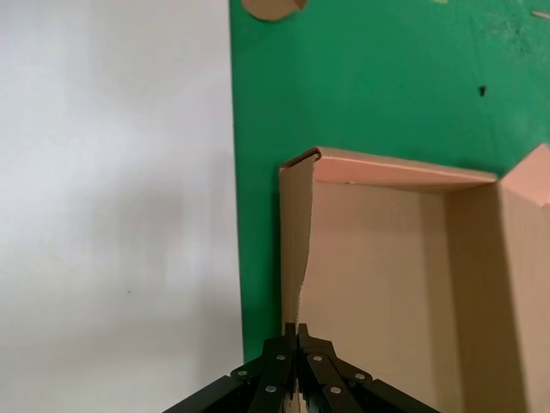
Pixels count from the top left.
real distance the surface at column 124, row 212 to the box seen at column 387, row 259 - 20.0 cm
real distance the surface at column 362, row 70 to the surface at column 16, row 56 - 26.7 cm
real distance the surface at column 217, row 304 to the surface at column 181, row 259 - 3.8 cm
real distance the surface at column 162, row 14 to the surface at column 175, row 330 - 21.8 cm
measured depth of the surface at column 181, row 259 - 21.7 cm
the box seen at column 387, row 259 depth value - 27.4 cm
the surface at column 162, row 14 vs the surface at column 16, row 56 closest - the surface at column 16, row 56
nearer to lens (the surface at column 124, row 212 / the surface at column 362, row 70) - the surface at column 124, row 212
